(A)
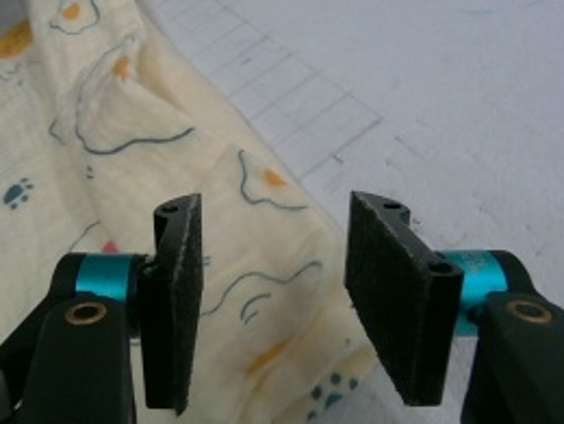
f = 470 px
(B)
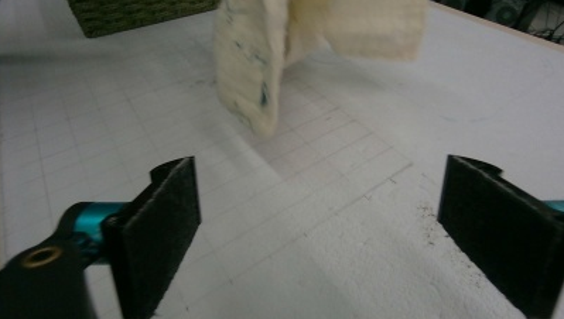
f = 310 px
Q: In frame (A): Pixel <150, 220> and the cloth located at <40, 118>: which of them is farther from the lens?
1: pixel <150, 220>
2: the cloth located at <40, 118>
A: 2
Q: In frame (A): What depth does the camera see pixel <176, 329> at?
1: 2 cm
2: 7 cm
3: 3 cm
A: 2
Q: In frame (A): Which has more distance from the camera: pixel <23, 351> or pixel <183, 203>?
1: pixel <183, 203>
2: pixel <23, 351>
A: 1
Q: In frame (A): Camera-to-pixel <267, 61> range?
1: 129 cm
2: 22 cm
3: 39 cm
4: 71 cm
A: 2
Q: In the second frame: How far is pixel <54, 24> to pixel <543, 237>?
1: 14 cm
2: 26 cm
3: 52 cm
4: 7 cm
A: 3
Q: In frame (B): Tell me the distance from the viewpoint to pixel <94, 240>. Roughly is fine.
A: 7 cm
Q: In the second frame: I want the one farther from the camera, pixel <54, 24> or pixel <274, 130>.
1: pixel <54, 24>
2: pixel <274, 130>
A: 1
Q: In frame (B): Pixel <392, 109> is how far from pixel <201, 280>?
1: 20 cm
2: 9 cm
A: 1
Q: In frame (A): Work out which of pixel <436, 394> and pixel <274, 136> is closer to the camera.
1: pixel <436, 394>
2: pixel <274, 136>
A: 1
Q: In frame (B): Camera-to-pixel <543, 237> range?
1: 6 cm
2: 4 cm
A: 1
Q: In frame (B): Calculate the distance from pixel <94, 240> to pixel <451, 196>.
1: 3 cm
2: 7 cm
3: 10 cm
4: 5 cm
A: 3
